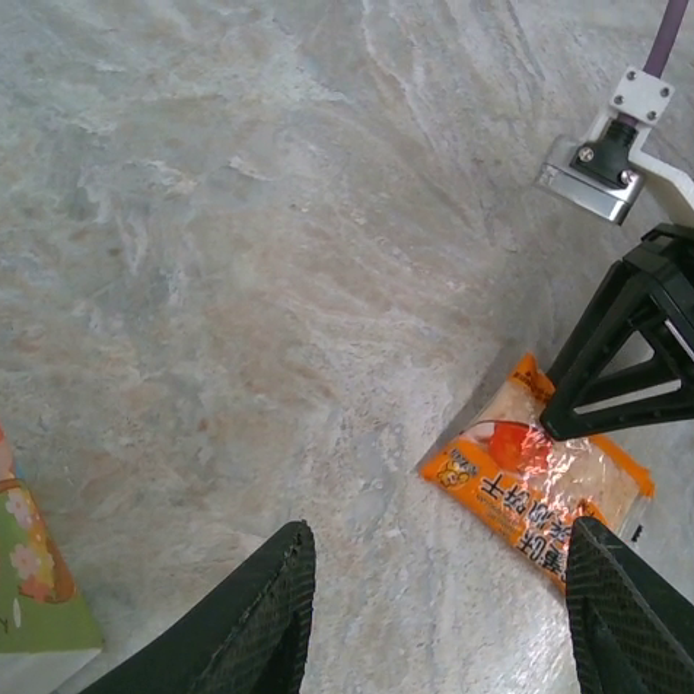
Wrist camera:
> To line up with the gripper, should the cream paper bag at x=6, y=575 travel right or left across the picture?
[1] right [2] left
[1]
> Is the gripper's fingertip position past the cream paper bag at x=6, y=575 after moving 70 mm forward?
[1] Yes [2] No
[1]
